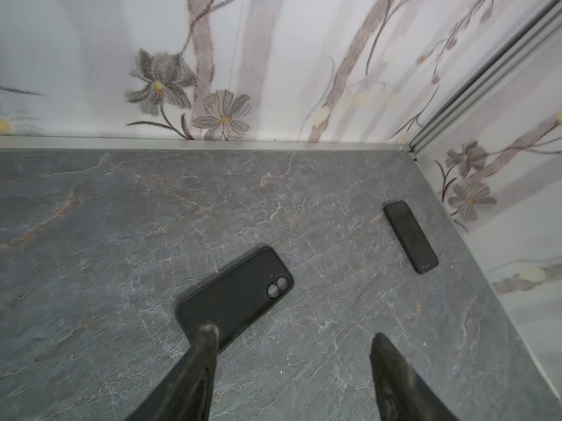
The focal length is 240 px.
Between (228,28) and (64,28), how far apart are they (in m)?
0.18

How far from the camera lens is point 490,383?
15.86 inches

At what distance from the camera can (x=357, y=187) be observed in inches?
20.25

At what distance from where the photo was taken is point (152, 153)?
1.246 feet

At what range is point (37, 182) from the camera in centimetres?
30.7

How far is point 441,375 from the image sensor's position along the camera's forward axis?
0.38m

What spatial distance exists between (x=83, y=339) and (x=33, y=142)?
9.97 inches

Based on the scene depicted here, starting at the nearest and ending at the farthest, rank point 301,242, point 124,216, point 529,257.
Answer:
1. point 124,216
2. point 301,242
3. point 529,257

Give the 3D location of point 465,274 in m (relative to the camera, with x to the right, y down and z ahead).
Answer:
(0.423, 0.136, 0.514)

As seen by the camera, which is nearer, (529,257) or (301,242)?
(301,242)

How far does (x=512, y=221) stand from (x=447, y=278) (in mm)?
242

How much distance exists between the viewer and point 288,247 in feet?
1.27

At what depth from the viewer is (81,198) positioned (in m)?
0.32

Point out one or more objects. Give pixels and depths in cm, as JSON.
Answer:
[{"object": "black phone case", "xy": [236, 296], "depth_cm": 32.2}]

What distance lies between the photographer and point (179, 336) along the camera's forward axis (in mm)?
283

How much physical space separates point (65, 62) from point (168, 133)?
14.3cm

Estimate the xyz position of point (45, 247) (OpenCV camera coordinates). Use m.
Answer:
(-0.262, 0.038, 0.280)

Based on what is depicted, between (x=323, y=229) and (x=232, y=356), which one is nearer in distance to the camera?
(x=232, y=356)
